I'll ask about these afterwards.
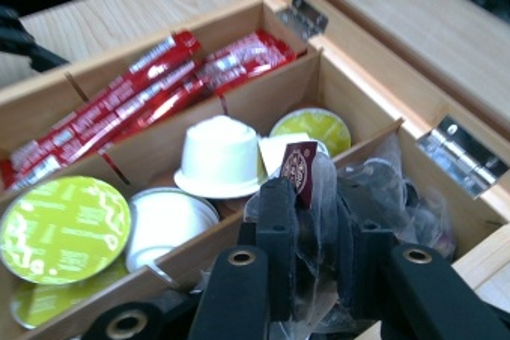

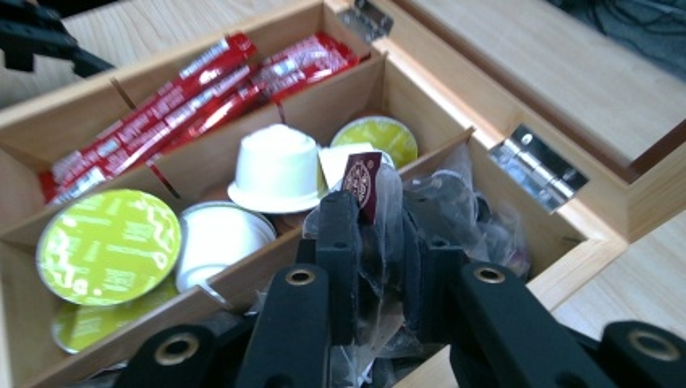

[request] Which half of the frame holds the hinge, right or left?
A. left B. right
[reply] B
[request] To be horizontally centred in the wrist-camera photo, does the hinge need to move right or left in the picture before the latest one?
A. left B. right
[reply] A
